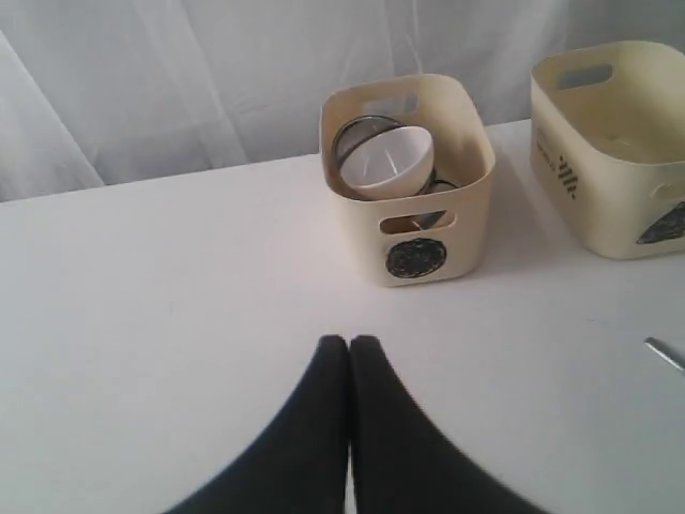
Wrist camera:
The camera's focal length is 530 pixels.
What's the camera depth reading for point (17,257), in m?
approximately 0.780 m
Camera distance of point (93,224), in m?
approximately 0.814 m
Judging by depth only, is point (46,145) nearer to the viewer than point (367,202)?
no
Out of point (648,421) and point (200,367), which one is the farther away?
point (200,367)
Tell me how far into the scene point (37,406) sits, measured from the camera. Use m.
approximately 0.570 m
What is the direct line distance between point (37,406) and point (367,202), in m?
approximately 0.415 m
